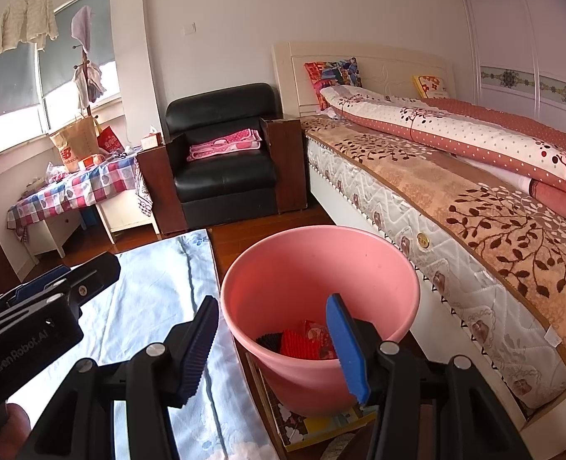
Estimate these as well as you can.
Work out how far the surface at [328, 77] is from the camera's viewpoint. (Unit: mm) Approx. 1587mm
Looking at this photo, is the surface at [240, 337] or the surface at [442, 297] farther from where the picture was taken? The surface at [442, 297]
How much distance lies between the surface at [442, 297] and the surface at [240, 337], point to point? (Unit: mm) Approx. 493mm
